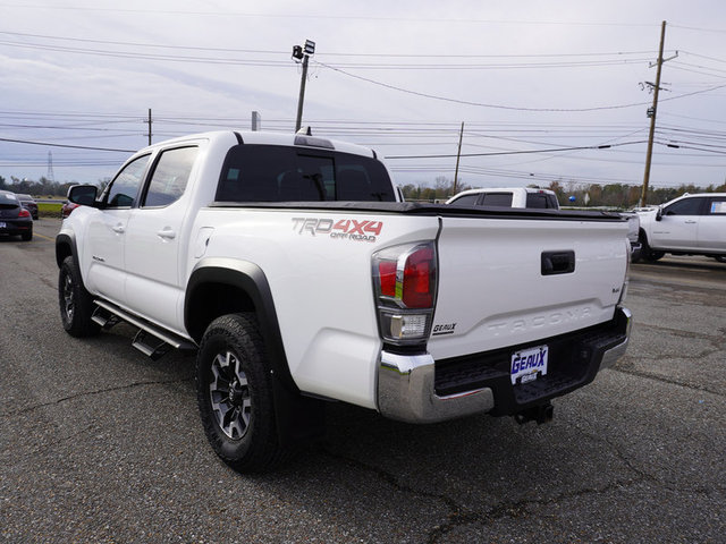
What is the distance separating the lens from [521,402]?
2.47 m

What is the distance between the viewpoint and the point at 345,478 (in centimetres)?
278

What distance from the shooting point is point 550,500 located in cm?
264

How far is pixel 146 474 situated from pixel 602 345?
8.42ft

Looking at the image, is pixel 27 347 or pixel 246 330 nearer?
pixel 246 330

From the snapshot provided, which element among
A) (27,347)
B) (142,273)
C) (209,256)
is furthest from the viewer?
(27,347)

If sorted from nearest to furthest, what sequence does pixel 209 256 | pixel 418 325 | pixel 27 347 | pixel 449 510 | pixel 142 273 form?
1. pixel 418 325
2. pixel 449 510
3. pixel 209 256
4. pixel 142 273
5. pixel 27 347

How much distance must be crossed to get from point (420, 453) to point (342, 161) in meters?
2.21

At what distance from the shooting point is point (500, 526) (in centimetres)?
240

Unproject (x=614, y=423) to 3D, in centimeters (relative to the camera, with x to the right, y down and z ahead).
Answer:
(172, 104, 361)

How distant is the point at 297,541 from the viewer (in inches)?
89.3

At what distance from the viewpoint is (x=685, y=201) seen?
1389 cm

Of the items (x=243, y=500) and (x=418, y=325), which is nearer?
(x=418, y=325)

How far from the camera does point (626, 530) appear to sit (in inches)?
94.6

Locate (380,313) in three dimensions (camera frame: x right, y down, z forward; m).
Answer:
(0.07, 0.17, 2.11)

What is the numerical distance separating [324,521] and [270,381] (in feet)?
2.26

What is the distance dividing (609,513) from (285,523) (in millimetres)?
1550

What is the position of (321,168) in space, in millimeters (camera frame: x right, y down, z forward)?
(-312, -781, 3957)

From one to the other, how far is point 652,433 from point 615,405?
48cm

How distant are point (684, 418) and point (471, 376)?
7.79ft

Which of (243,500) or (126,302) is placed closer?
(243,500)

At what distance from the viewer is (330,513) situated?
2469mm

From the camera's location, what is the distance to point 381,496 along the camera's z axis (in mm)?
2621
